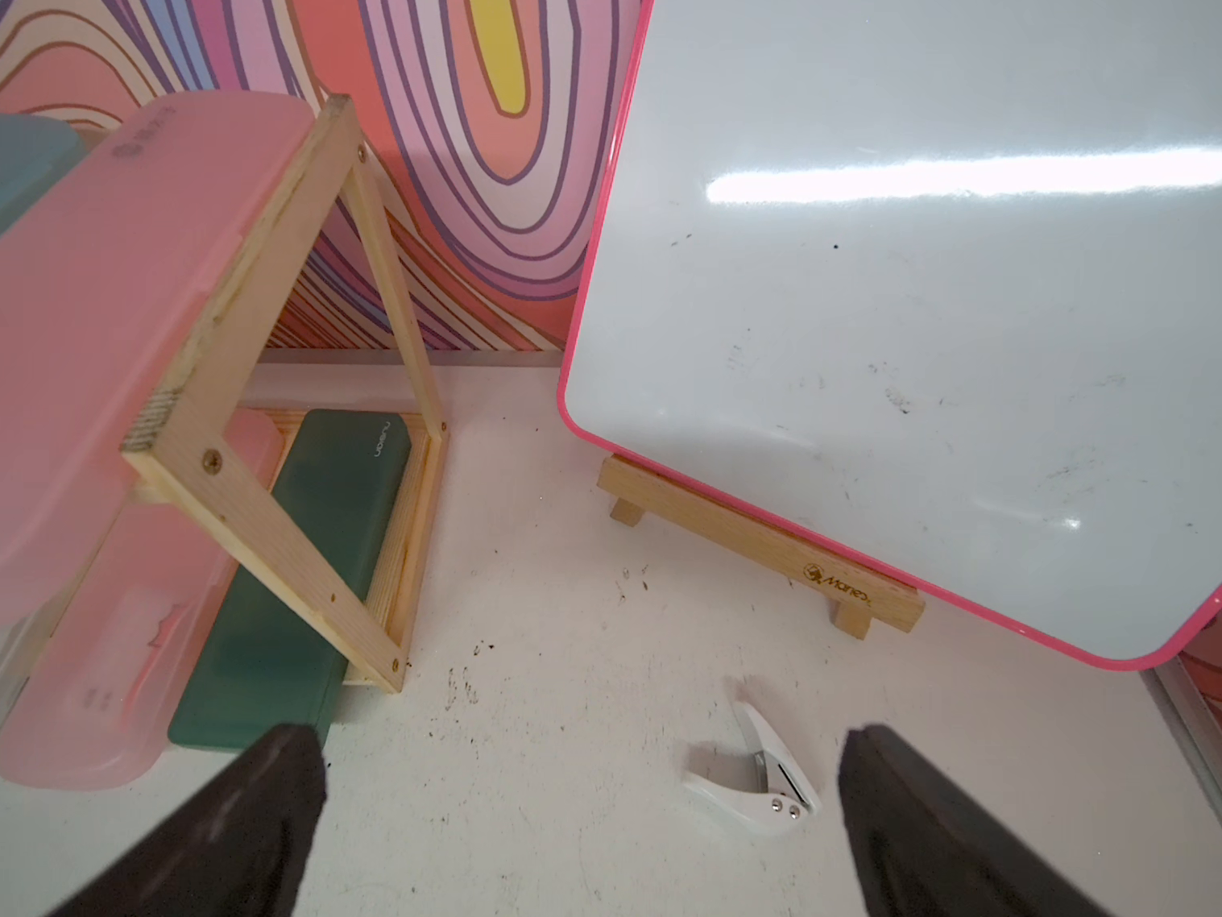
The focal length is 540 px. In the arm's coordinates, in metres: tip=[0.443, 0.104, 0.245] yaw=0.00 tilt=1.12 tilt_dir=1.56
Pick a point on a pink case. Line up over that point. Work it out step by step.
Pink case: pixel (81, 736)
Where the gripper would land: (579, 850)
Gap right in the picture ≈ -0.250 m
Gap up in the picture ≈ 0.039 m
Picture right, in the arm's axes = (cos(yaw), sin(yaw)) = (cos(0.00), sin(0.00)) = (1.000, 0.000)
Picture up, in the arm's axes = (-sin(yaw), cos(yaw)) = (0.000, 1.000)
Move = gap right * picture right + gap up * picture up = -0.250 * (1.000, 0.000) + 0.039 * (0.000, 1.000) = (-0.250, 0.039) m
New position = tip + move = (0.443, 0.104) + (-0.250, 0.039) = (0.193, 0.143) m
Length of the move = sqrt((-0.250)^2 + 0.039^2) = 0.253 m
Lined up before moving (within 0.02 m)? 0.253 >= 0.02, so no
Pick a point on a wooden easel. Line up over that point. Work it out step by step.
Wooden easel: pixel (866, 595)
Where the gripper would land: (579, 850)
Gap right in the picture ≈ 0.155 m
Gap up in the picture ≈ 0.106 m
Picture right, in the arm's axes = (cos(yaw), sin(yaw)) = (cos(0.00), sin(0.00)) = (1.000, 0.000)
Picture up, in the arm's axes = (-sin(yaw), cos(yaw)) = (0.000, 1.000)
Move = gap right * picture right + gap up * picture up = 0.155 * (1.000, 0.000) + 0.106 * (0.000, 1.000) = (0.155, 0.106) m
New position = tip + move = (0.443, 0.104) + (0.155, 0.106) = (0.598, 0.210) m
Length of the move = sqrt(0.155^2 + 0.106^2) = 0.188 m
Lined up before moving (within 0.02 m)? 0.188 >= 0.02, so no
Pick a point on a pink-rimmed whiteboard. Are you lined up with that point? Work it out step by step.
Pink-rimmed whiteboard: pixel (983, 300)
Where the gripper would land: (579, 850)
Gap right in the picture ≈ 0.184 m
Gap up in the picture ≈ 0.191 m
Picture right, in the arm's axes = (cos(yaw), sin(yaw)) = (cos(0.00), sin(0.00)) = (1.000, 0.000)
Picture up, in the arm's axes = (-sin(yaw), cos(yaw)) = (0.000, 1.000)
Move = gap right * picture right + gap up * picture up = 0.184 * (1.000, 0.000) + 0.191 * (0.000, 1.000) = (0.184, 0.191) m
New position = tip + move = (0.443, 0.104) + (0.184, 0.191) = (0.627, 0.295) m
Length of the move = sqrt(0.184^2 + 0.191^2) = 0.265 m
Lined up (within 0.02 m)? 0.265 >= 0.02, so no
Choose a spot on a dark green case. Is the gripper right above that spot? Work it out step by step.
Dark green case: pixel (270, 669)
Where the gripper would land: (579, 850)
Gap right in the picture ≈ -0.162 m
Gap up in the picture ≈ 0.068 m
Picture right, in the arm's axes = (cos(yaw), sin(yaw)) = (cos(0.00), sin(0.00)) = (1.000, 0.000)
Picture up, in the arm's axes = (-sin(yaw), cos(yaw)) = (0.000, 1.000)
Move = gap right * picture right + gap up * picture up = -0.162 * (1.000, 0.000) + 0.068 * (0.000, 1.000) = (-0.162, 0.068) m
New position = tip + move = (0.443, 0.104) + (-0.162, 0.068) = (0.281, 0.172) m
Length of the move = sqrt((-0.162)^2 + 0.068^2) = 0.176 m
Lined up (within 0.02 m)? 0.176 >= 0.02, so no
